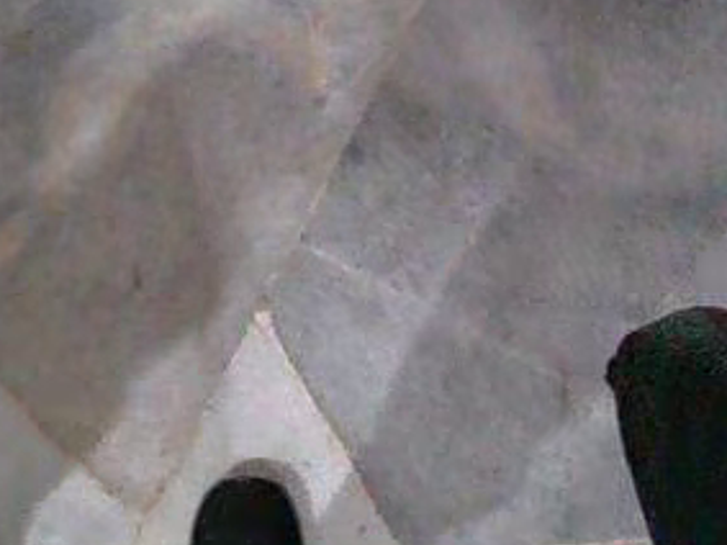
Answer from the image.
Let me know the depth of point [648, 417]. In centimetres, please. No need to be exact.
Around 10 cm

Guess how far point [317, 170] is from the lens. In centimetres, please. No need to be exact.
Around 65 cm

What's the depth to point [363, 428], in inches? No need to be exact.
Around 25 in

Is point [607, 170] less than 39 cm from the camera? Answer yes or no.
No

